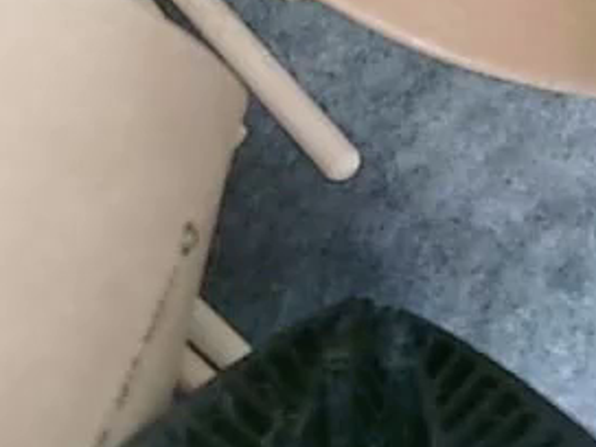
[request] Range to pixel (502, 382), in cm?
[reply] Pixel (502, 382) sits about 10.8 cm away.
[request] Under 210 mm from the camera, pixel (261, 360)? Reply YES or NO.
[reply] YES
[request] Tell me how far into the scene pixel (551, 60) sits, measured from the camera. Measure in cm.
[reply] I'd estimate 12.3 cm.
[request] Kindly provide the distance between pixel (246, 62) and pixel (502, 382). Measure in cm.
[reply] Around 6.0 cm, point to point.
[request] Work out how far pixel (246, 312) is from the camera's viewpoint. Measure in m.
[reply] 0.139 m or so.
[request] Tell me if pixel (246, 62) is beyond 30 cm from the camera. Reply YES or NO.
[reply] NO
